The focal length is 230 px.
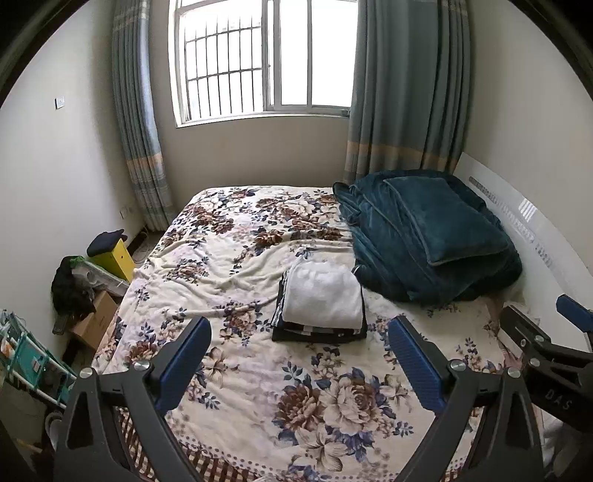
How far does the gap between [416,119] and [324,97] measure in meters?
0.595

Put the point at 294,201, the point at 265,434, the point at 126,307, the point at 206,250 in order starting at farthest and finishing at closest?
the point at 294,201
the point at 206,250
the point at 126,307
the point at 265,434

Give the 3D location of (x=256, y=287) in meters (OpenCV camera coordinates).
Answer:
(-0.133, 0.121, 0.708)

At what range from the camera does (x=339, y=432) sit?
1.227 ft

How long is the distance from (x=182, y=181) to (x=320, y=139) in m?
1.023

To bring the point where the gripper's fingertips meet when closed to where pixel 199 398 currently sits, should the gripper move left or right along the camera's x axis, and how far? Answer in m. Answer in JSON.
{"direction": "left", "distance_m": 0.231}

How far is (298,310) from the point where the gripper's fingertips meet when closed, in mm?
474

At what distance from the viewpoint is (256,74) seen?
1184 millimetres

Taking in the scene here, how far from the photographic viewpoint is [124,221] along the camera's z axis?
1.396m

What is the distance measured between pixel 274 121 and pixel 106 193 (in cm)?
128.9

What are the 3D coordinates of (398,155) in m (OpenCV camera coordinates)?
(0.611, -0.574, 1.230)

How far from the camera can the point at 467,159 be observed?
1013 mm

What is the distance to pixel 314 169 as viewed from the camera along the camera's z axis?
1429 millimetres

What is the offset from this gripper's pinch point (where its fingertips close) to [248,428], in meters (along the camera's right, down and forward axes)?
(-0.106, 0.346, 0.241)

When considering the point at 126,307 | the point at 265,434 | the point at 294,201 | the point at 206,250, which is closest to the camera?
the point at 265,434

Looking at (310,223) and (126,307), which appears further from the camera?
(310,223)

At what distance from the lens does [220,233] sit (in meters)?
0.936

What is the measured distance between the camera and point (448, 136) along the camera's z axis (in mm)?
1039

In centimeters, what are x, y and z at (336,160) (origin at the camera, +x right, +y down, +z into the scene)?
(24.5, -57.0, 138.5)

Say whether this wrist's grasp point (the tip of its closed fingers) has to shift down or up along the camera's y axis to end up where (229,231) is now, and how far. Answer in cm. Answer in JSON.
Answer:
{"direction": "up", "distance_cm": 11.2}

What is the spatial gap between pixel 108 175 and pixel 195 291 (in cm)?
131.6

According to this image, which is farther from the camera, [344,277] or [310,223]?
[310,223]

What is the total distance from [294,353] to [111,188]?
167.3 cm

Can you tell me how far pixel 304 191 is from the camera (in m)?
1.259

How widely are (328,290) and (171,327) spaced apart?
1.544ft

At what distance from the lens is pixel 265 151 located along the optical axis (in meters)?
1.362

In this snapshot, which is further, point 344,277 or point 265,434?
point 344,277
